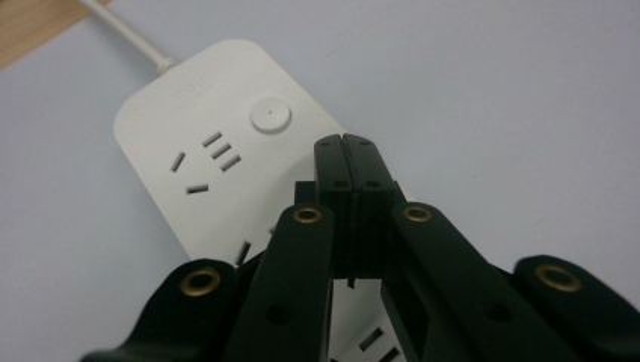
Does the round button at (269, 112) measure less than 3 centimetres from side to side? Yes
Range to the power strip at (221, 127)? 12.1 centimetres
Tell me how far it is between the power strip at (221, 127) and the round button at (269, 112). 1.9 centimetres
